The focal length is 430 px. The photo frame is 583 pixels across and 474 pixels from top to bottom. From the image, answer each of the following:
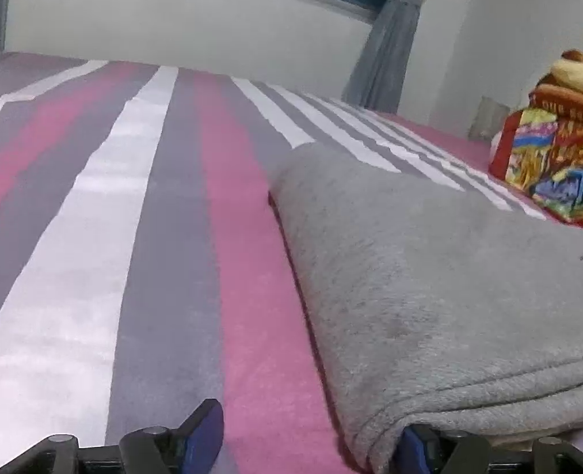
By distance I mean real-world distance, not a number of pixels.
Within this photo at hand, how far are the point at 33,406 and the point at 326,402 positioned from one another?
10.7 cm

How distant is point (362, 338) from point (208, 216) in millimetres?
144

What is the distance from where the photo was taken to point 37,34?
1436mm

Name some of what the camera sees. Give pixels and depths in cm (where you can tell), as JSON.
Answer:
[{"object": "grey pants", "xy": [425, 281]}, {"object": "striped bed", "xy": [74, 258], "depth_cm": 19.3}]

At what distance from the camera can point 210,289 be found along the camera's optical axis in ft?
0.656

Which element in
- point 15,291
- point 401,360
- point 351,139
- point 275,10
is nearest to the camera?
point 401,360

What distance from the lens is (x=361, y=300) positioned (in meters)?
0.167

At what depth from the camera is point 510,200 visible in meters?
0.667

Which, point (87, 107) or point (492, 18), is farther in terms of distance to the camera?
point (492, 18)

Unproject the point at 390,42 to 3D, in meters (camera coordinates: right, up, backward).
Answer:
(0.461, 0.954, -1.909)

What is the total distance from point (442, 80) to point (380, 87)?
0.452 metres

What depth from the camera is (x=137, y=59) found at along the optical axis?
1.643 metres

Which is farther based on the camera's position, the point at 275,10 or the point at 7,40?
the point at 275,10

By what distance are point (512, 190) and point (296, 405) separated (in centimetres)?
82.2

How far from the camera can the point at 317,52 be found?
74.50 inches

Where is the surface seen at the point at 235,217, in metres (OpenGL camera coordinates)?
(-0.035, 0.012, -0.270)

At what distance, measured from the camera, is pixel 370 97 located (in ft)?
6.465

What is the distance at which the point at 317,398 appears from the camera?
0.156 metres
